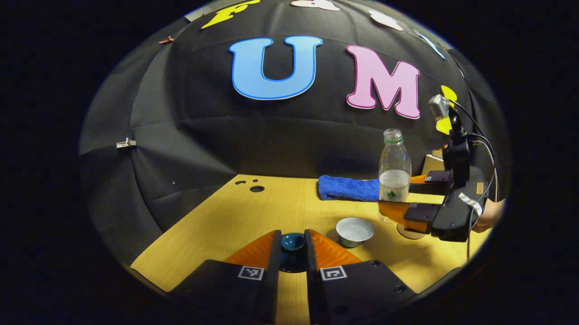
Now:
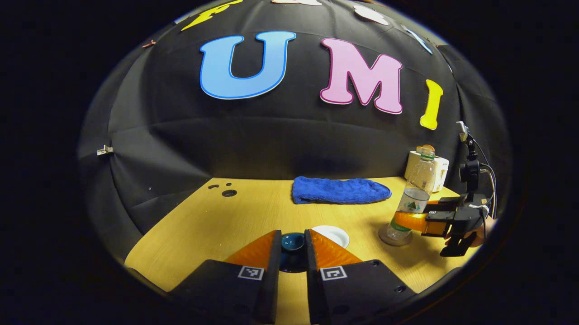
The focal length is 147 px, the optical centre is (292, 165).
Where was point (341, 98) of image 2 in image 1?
[365, 103]
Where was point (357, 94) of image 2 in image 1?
[380, 99]
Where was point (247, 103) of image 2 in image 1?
[279, 104]
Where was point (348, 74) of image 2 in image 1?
[371, 81]
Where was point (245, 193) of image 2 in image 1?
[272, 189]
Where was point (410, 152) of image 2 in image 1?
[427, 156]
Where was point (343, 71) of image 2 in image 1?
[367, 77]
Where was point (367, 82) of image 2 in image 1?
[388, 89]
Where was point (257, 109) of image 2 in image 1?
[288, 110]
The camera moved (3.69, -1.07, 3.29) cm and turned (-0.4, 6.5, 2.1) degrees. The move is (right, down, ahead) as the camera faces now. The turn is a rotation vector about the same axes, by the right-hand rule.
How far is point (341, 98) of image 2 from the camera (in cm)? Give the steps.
In image 1: (365, 103)
Lens distortion: too large to triangulate
Estimated depth ≈ 41.2 cm
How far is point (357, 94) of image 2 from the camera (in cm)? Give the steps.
In image 1: (380, 99)
Lens distortion: too large to triangulate
Estimated depth ≈ 40.3 cm
